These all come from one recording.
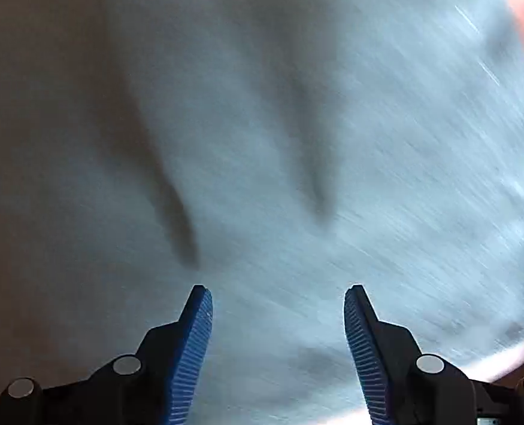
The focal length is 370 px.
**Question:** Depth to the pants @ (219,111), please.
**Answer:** About 127 mm.

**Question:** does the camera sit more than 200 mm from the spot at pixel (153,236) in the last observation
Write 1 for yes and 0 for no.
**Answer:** 0

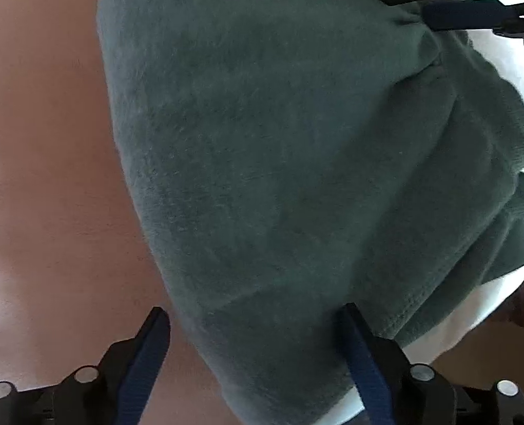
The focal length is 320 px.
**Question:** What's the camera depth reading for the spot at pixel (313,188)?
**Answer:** About 134 mm.

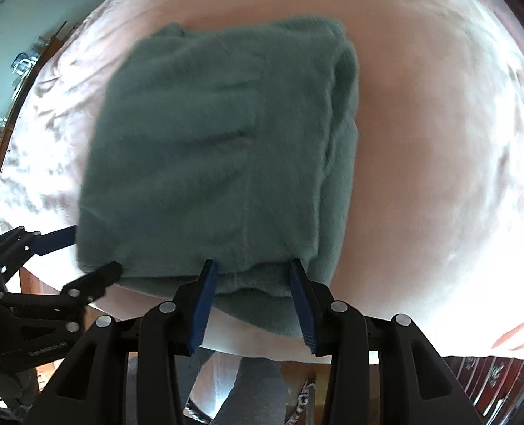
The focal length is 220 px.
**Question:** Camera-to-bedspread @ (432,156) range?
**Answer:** About 144 mm.

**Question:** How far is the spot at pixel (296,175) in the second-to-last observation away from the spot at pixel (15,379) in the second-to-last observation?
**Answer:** About 204 mm.

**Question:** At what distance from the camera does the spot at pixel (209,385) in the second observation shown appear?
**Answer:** About 161 mm.

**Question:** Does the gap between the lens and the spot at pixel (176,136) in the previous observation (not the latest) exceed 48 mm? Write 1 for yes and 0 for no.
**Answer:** 1

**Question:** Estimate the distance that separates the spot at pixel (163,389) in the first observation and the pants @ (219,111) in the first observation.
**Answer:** About 93 mm.

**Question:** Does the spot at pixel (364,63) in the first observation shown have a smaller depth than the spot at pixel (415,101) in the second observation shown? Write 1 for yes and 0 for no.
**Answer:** 1

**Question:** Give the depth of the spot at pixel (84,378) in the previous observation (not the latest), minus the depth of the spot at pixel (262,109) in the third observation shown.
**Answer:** -69 mm.

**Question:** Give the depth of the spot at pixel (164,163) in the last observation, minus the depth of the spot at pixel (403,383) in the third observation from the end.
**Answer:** 80 mm.

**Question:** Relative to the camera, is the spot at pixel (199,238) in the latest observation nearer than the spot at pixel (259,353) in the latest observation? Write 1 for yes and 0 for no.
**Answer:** 1

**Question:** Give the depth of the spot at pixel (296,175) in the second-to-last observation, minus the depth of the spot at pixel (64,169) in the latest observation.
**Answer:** -126 mm.

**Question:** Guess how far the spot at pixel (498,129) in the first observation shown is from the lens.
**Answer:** About 137 mm.

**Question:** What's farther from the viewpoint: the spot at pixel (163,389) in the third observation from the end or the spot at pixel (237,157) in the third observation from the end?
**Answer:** The spot at pixel (237,157) in the third observation from the end.

